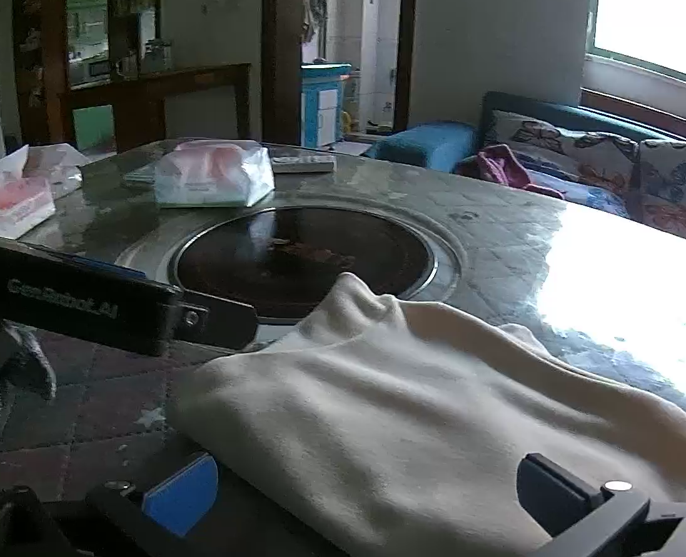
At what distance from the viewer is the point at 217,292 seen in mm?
359

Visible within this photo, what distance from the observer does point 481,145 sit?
187.6 cm

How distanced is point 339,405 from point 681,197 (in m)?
1.837

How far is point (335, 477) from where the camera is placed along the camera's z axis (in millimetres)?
180

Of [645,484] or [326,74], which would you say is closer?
[645,484]

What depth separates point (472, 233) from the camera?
18.64 inches

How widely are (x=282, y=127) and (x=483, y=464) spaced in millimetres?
2614

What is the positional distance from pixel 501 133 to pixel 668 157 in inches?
27.39

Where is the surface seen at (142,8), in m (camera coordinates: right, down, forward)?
(-1.446, -2.005, 2.724)

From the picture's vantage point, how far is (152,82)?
220.1 cm

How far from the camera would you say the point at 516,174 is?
1571 millimetres

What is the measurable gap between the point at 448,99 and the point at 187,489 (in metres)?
2.172

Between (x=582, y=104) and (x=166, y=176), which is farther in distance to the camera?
(x=582, y=104)

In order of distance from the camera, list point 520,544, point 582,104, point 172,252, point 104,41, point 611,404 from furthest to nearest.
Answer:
point 104,41 → point 582,104 → point 172,252 → point 611,404 → point 520,544

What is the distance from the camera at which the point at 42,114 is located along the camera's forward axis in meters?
3.472

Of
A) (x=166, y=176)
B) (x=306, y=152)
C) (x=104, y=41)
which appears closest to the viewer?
(x=166, y=176)

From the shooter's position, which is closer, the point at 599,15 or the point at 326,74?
the point at 599,15

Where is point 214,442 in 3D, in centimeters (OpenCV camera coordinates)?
(-6.1, 7.5, 20.1)

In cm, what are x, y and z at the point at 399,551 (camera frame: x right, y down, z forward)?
(2.0, 10.0, 14.9)

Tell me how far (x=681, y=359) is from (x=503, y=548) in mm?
251

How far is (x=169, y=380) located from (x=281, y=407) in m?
0.095

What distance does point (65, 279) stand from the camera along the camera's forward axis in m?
0.115

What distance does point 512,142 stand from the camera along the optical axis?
1735mm
